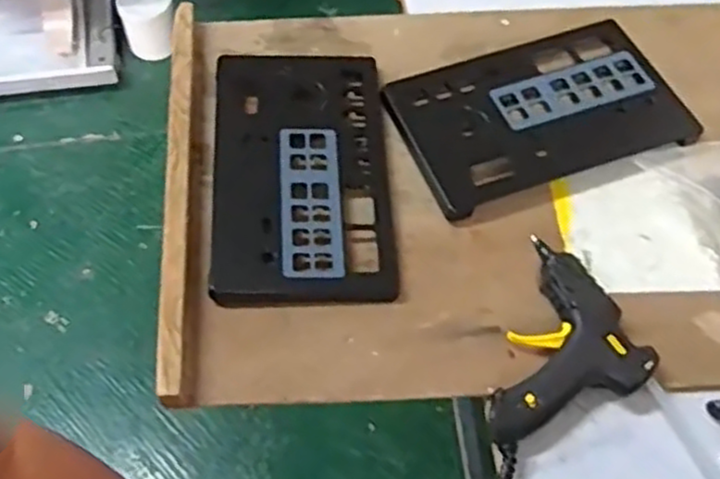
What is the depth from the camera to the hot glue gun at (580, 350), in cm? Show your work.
Opposite edges: (561, 252), (511, 449)
Physical span across the view ~ 15.5 cm
Span in the image = sqrt((561 - 511)**2 + (449 - 252)**2) = 203 px
Focal length ~ 740 px
Depth = focal length * physical span / span in the image = 740 * 15.5 / 203 = 56.5 cm
